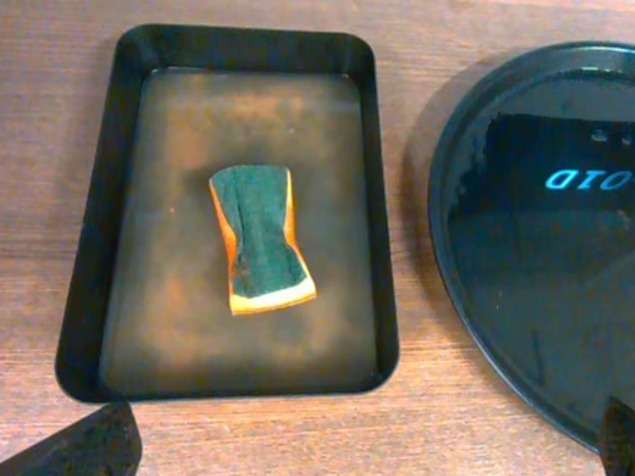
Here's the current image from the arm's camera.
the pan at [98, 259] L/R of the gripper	left
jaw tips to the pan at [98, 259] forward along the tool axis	191 mm
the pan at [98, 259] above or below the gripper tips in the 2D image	above
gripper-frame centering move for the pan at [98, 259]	171 mm to the left, 56 mm down
